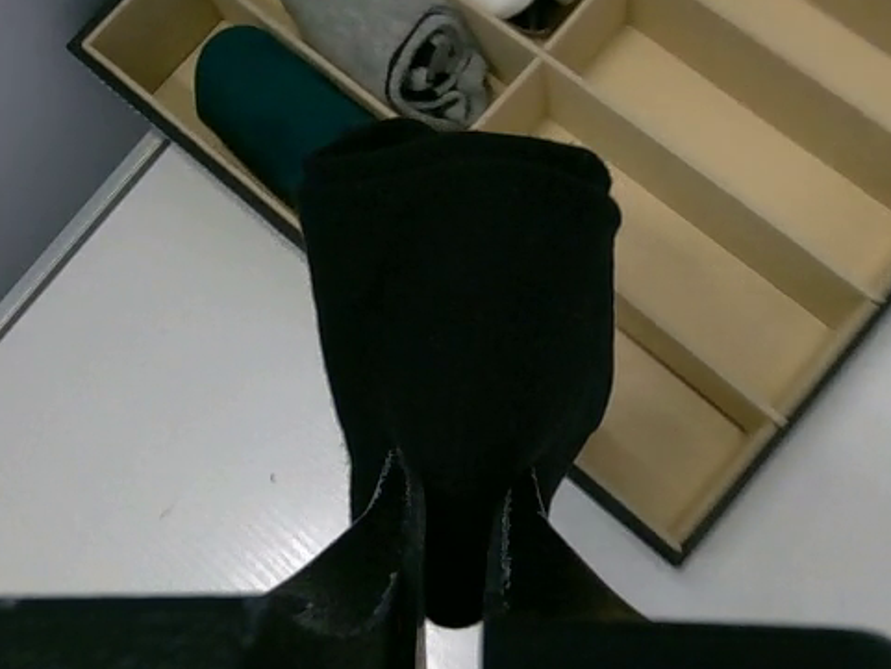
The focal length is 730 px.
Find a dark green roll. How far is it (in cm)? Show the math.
Location: (262, 97)
Endpoints: (228, 146), (307, 62)
Apparent size = √((307 - 228)² + (146 - 62)²) = 115 px
Actual size ≈ 4.8 cm
Depth = focal length × actual size / apparent size = 730 × 4.8 / 115 = 30.5 cm
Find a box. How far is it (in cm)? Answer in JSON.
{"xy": [797, 106], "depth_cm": 30.0}
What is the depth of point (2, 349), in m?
0.35
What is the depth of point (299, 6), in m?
0.30
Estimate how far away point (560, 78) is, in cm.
29.6
